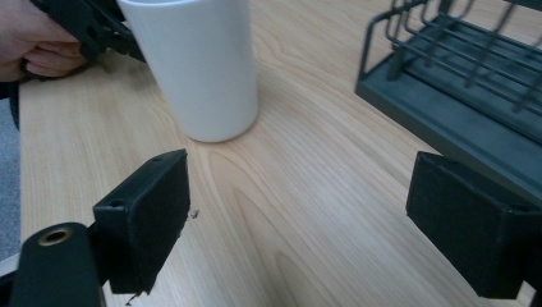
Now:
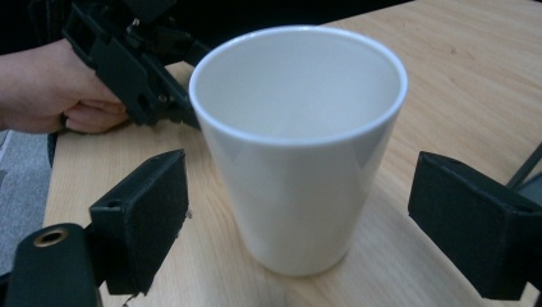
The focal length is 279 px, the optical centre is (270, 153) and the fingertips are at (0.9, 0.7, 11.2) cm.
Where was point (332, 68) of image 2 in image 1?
out of view
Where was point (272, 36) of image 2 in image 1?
out of view
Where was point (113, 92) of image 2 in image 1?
[65, 29]
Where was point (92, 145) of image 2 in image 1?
[53, 88]
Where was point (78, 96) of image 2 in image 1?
[35, 38]
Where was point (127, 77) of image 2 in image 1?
[75, 15]
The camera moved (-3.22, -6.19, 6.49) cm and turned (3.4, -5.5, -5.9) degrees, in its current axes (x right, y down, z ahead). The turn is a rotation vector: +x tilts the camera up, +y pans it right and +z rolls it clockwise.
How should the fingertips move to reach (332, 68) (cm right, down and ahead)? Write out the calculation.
Match in image 1: out of view, so can't triangulate
Depth ≈ 12.2 cm
Right of the camera = (x - centre x) · depth / focal length = (332 - 270) · 12.2 / 279 = 2.7 cm
Down from the camera = (y - centre y) · depth / focal length = (68 - 153) · 12.2 / 279 = -3.7 cm
Offset = (right, down, depth) - fingertips = (2.7, -3.7, 12.2) - (0.9, 0.7, 11.2) = (1.8, -4.4, 1.0) cm
Between the fingers? no
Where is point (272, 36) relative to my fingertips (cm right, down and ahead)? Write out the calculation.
Match in image 1: out of view, so can't triangulate
Depth ≈ 11.9 cm
Right of the camera = (x - centre x) · depth / focal length = (272 - 270) · 11.9 / 279 = 0.1 cm
Down from the camera = (y - centre y) · depth / focal length = (36 - 153) · 11.9 / 279 = -5.0 cm
Offset = (right, down, depth) - fingertips = (0.1, -5.0, 11.9) - (0.9, 0.7, 11.2) = (-0.8, -5.7, 0.7) cm
Between the fingers? no
